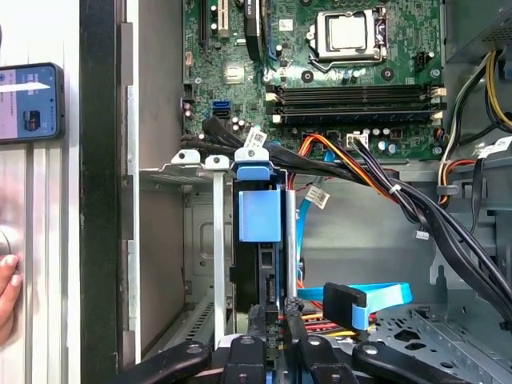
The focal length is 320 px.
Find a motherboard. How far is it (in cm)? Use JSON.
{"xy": [342, 70], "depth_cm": 29.9}
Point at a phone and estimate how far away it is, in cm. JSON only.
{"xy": [33, 87], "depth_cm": 32.4}
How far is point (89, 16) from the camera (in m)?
0.151
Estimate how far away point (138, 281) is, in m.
0.154
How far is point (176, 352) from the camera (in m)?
0.104
